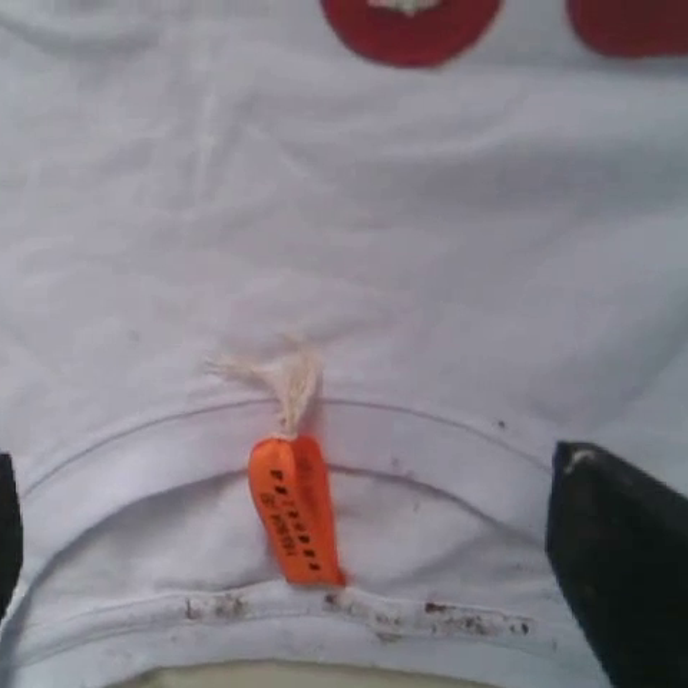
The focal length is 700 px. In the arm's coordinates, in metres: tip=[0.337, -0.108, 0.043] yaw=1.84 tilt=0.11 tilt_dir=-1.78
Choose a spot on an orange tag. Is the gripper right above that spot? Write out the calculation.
Orange tag: pixel (294, 508)
Where the gripper would land: (302, 372)
Error right in the picture ≈ 0.000 m
Error up in the picture ≈ -0.031 m
Picture right, in the arm's axes = (cos(yaw), sin(yaw)) = (cos(1.84), sin(1.84)) = (-0.266, 0.964)
Picture up, in the arm's axes = (-sin(yaw), cos(yaw)) = (-0.964, -0.266)
Move = error right · picture right + error up · picture up = 0.000 · (-0.266, 0.964) + (-0.031) · (-0.964, -0.266) = (0.030, 0.008) m
Target = tip + move = (0.337, -0.108) + (0.030, 0.008) = (0.367, -0.100) m
Length of the move = √(0.030² + 0.008²) = 0.031 m
Lined up (within 0.02 m)? 0.031 ≥ 0.02, so no
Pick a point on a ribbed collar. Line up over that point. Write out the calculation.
Ribbed collar: pixel (149, 432)
Where the gripper would land: (302, 372)
Error right in the picture ≈ -0.040 m
Error up in the picture ≈ -0.019 m
Picture right, in the arm's axes = (cos(yaw), sin(yaw)) = (cos(1.84), sin(1.84)) = (-0.266, 0.964)
Picture up, in the arm's axes = (-sin(yaw), cos(yaw)) = (-0.964, -0.266)
Move = error right · picture right + error up · picture up = -0.040 · (-0.266, 0.964) + (-0.019) · (-0.964, -0.266) = (0.029, -0.034) m
Target = tip + move = (0.337, -0.108) + (0.029, -0.034) = (0.366, -0.142) m
Length of the move = √(0.029² + (-0.034)²) = 0.045 m
Lined up before the move (within 0.02 m)? 0.045 ≥ 0.02, so no
